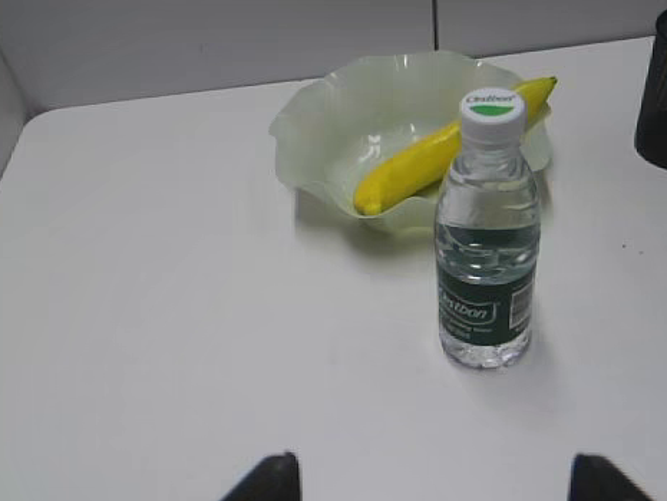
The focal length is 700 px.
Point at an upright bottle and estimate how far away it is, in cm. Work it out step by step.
Location: (486, 234)
Edge pixels: (435, 227), (540, 227)
Size in the image = 540 - 435 = 105 px
Actual size: about 5.5 cm
Depth = focal length * actual size / size in the image = 700 * 5.5 / 105 = 36.7 cm
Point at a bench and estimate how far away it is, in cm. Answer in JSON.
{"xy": [174, 328], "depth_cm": 47.8}
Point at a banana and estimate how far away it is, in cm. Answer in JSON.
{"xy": [423, 157], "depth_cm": 53.7}
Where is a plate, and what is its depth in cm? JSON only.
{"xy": [323, 118], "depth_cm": 58.6}
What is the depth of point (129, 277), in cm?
51.5
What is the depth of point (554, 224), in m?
0.534
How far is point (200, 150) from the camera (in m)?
0.625
